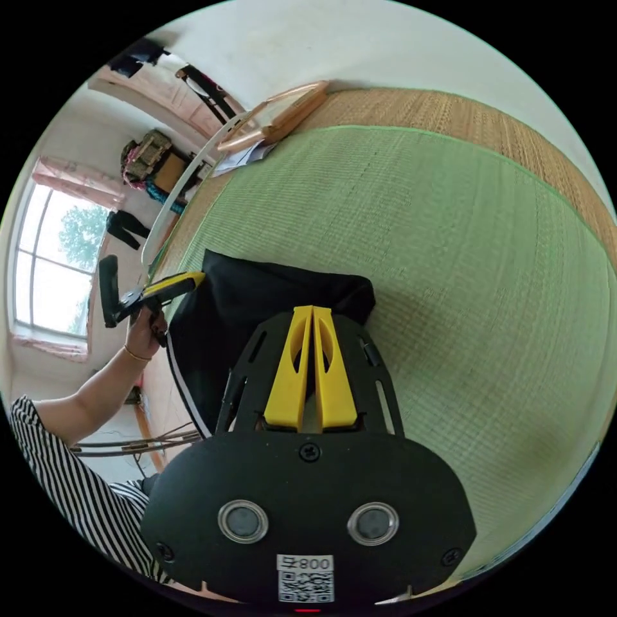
Which of the two, the spot at pixel x=454, y=297 or the spot at pixel x=391, y=187, is further from the camera?
spot at pixel x=391, y=187

Which of the two, the spot at pixel x=376, y=218 or the spot at pixel x=412, y=270, is further from the camera?
spot at pixel x=376, y=218

Which of the two, the spot at pixel x=470, y=275 or the spot at pixel x=418, y=241, is further from the camera?
spot at pixel x=418, y=241

Range to the spot at pixel x=425, y=238 (m)? Leave out the unit.
0.184

Please compute the straight-line distance between the spot at pixel x=454, y=297 and the spot at pixel x=418, y=241. In m, please. Leave out the unit.
0.079

Measure the straight-line distance from the spot at pixel x=412, y=270 to the spot at pixel x=470, y=275. In m, please. Leave out the unit.
0.071

